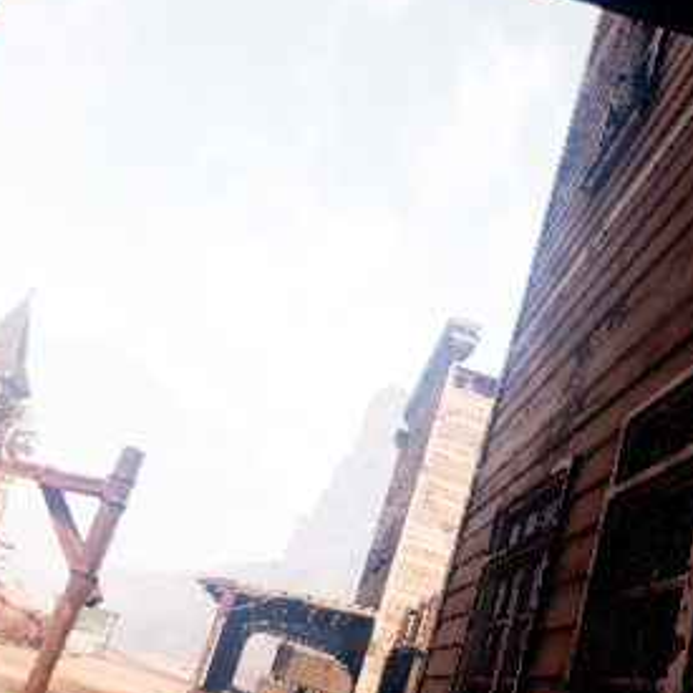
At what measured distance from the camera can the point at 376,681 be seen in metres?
19.0

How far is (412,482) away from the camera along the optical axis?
890 inches

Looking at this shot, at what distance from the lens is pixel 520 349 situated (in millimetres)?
6631

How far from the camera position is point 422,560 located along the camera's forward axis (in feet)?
66.6

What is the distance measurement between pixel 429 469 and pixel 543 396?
16.4m

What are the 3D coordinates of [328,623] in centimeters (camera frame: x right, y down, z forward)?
(-54, 865, 2427)

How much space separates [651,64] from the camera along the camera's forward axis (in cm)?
522

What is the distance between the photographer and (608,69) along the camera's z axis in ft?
23.2

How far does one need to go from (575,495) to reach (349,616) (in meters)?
18.1

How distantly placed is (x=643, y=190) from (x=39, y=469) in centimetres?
560

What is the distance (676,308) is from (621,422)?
1.69 ft

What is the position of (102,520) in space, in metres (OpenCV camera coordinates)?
(-2.08, 1.49, 6.70)

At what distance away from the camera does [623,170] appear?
16.9ft

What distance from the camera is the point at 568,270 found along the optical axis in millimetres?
5819

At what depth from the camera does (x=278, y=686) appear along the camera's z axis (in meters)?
18.8

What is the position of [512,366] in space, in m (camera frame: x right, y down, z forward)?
(1.37, 0.18, 6.70)
